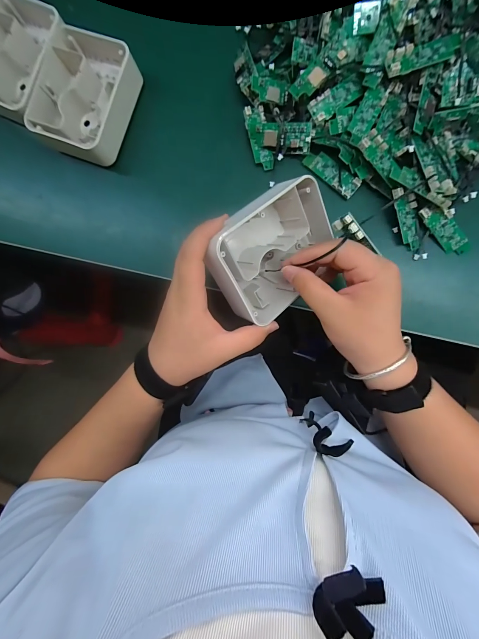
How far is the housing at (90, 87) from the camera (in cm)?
33.9
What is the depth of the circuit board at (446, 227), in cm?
30.5
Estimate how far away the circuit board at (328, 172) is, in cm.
32.1
